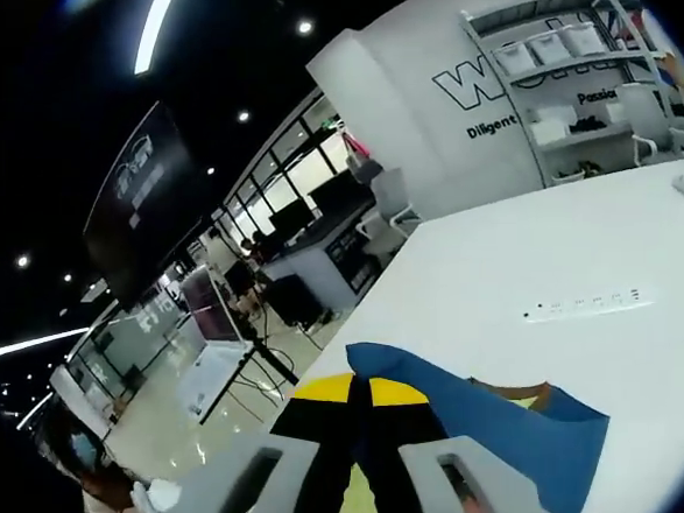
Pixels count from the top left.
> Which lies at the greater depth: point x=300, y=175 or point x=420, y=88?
Point x=300, y=175.
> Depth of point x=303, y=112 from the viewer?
10.9 ft.
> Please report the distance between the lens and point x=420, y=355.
1.4 ft.
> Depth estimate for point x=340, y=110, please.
7.6 ft.
